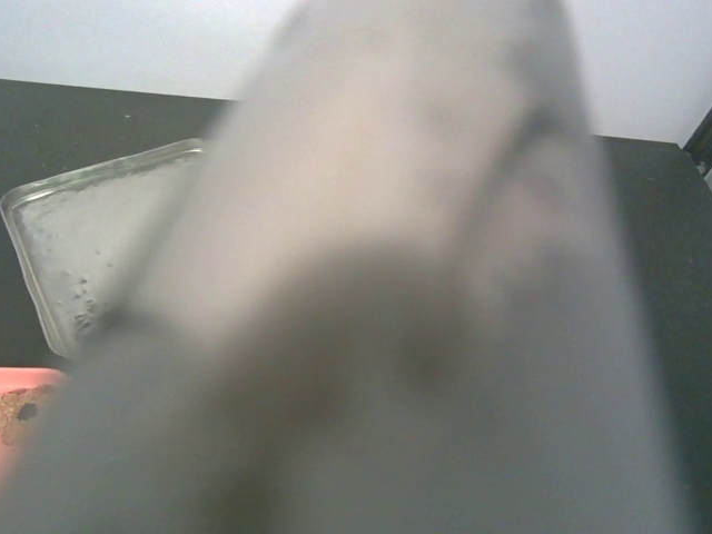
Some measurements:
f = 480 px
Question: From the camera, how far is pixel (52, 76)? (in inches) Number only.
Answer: 22.3

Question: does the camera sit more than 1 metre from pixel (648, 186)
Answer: No.

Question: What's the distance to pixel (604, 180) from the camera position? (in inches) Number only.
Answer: 19.2

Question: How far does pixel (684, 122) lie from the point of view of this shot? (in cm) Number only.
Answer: 55.8

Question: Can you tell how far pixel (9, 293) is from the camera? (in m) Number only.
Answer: 0.358

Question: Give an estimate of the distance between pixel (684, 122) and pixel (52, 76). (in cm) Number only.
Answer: 74.7

